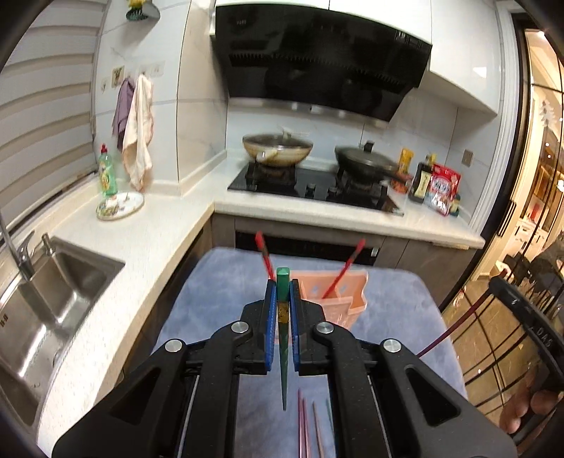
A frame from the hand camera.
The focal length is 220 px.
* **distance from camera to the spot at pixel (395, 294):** 544 millimeters
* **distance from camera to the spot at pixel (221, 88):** 917 millimeters
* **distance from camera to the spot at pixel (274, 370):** 343 millimeters
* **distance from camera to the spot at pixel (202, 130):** 846 millimeters
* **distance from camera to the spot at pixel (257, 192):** 853 millimeters
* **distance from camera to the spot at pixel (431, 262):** 860 millimeters
